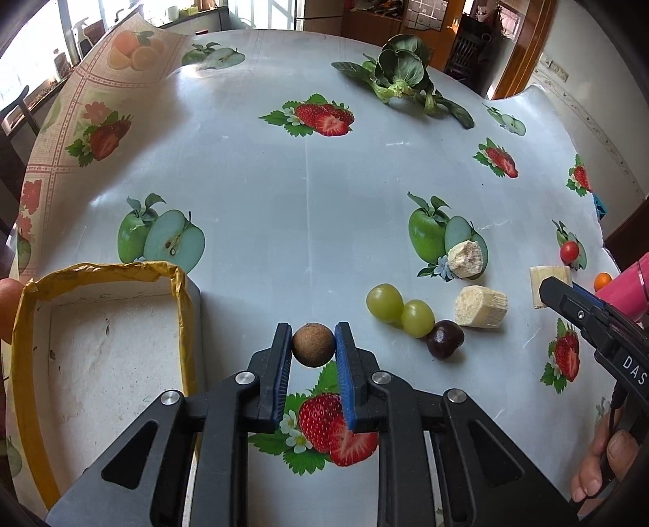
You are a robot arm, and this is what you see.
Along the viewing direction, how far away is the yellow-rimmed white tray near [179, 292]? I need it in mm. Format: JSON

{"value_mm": 129}

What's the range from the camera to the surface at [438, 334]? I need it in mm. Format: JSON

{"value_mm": 150}

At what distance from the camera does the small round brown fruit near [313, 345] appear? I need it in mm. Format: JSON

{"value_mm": 108}

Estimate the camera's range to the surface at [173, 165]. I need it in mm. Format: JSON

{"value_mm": 191}

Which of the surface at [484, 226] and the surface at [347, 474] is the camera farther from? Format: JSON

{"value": "surface at [484, 226]"}

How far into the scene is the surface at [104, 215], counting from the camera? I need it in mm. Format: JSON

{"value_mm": 176}

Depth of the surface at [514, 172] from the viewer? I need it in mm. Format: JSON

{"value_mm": 246}

